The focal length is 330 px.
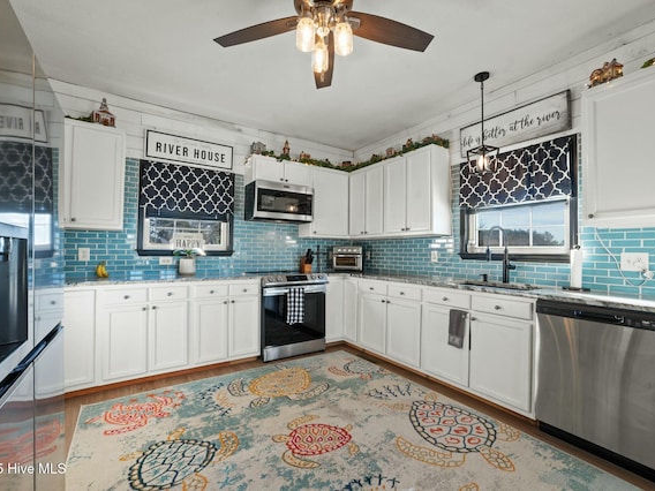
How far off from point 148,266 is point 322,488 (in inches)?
110

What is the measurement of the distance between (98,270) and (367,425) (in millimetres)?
2762

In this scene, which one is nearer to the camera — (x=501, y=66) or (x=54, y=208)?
(x=54, y=208)

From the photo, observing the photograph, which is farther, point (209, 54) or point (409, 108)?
point (409, 108)

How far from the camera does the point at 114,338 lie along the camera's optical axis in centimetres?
290

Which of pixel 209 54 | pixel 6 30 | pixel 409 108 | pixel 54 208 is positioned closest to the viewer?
pixel 6 30

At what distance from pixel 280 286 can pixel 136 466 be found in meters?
2.05

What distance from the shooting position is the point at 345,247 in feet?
14.8

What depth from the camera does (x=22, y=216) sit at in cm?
94

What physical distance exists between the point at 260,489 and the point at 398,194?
3041 millimetres

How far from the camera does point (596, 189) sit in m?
2.19

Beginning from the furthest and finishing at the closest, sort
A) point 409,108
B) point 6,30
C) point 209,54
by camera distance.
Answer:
1. point 409,108
2. point 209,54
3. point 6,30

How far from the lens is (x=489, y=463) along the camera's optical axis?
6.29 ft

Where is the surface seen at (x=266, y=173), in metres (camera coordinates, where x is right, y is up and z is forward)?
(-0.72, 0.86, 3.97)

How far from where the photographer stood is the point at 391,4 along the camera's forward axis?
2.07m

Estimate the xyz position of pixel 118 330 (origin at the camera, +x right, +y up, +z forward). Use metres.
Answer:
(-1.82, -0.74, 2.91)

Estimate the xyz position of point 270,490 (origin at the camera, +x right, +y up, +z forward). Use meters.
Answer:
(-0.29, -1.25, 1.70)

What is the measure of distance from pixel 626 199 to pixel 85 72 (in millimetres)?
4258

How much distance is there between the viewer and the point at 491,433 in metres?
2.23

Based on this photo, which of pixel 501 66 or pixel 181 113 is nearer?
pixel 501 66

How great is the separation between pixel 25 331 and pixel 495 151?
3463 mm

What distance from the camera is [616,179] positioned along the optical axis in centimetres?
209

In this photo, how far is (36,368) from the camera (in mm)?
1066
